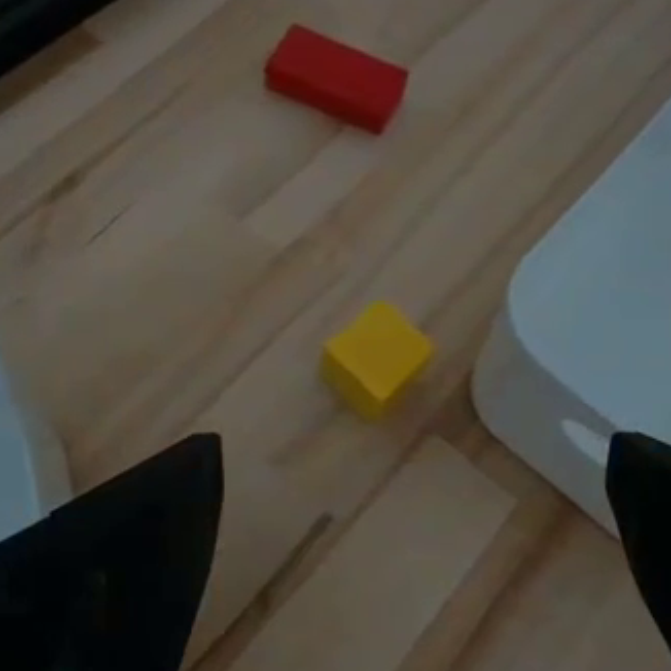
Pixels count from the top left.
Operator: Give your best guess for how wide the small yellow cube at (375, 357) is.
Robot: 38 mm
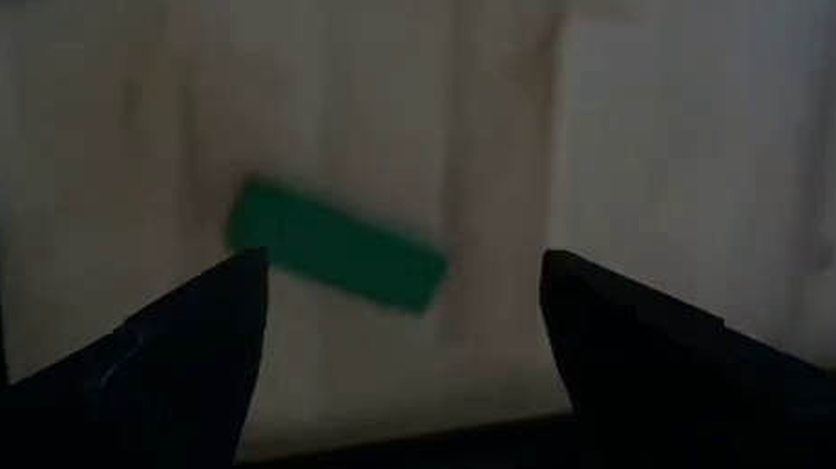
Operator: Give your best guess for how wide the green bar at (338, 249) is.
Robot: 27 mm
